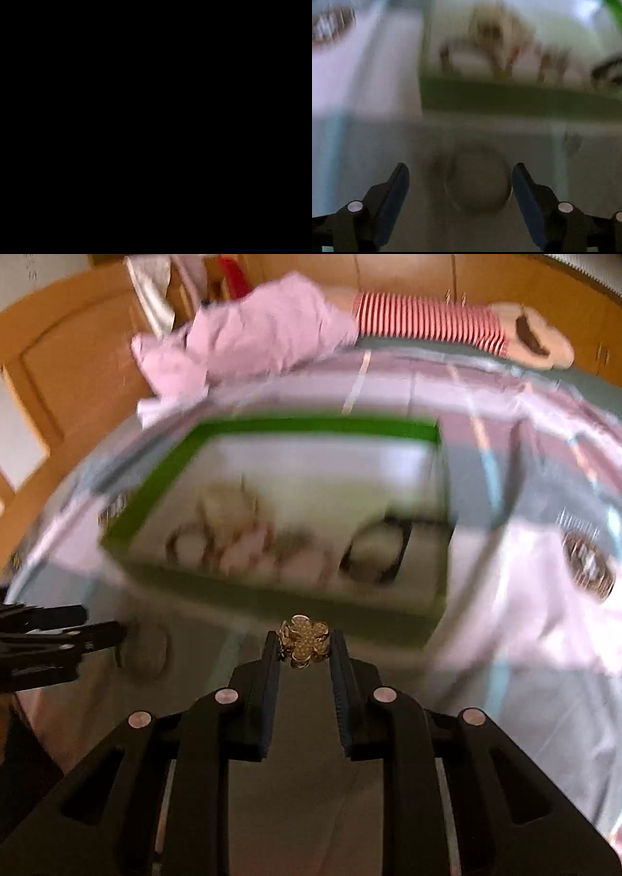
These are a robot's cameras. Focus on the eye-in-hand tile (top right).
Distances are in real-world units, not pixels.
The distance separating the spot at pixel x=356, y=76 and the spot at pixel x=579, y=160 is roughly 23 cm.
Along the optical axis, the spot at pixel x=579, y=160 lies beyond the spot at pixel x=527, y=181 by 8 cm.
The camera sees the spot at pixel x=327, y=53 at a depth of 18 cm.
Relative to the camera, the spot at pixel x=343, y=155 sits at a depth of 15 cm.
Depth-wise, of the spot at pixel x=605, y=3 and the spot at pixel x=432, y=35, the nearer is the spot at pixel x=432, y=35.
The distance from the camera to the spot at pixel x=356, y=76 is 17 cm.
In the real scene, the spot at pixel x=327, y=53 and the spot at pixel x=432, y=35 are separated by 12 cm, point to point.
